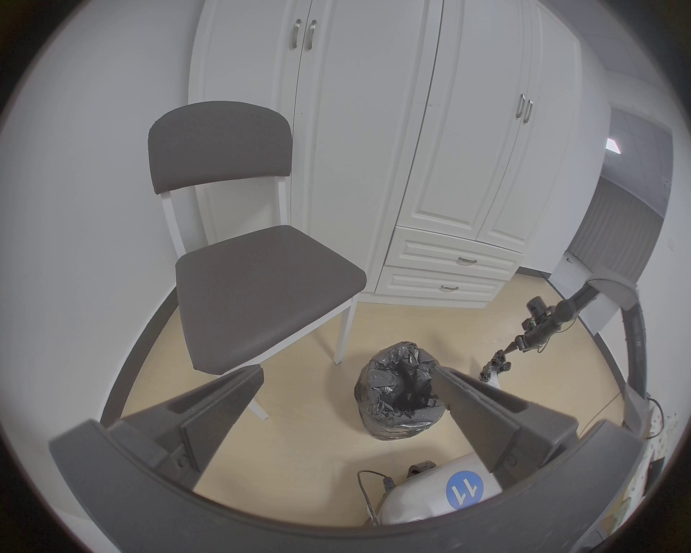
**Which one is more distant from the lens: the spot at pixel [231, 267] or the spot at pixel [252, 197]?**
The spot at pixel [252, 197].

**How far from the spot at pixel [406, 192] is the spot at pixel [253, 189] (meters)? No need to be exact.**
0.55 metres.

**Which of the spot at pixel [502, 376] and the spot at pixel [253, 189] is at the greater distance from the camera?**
The spot at pixel [502, 376].

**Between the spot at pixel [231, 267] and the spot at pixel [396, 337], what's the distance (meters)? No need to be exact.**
0.73 metres.

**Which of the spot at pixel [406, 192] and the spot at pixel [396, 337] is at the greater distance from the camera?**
The spot at pixel [396, 337].

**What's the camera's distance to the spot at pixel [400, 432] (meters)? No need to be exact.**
0.35 metres.

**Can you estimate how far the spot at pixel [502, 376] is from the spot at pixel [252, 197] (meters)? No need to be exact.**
1.37 metres.

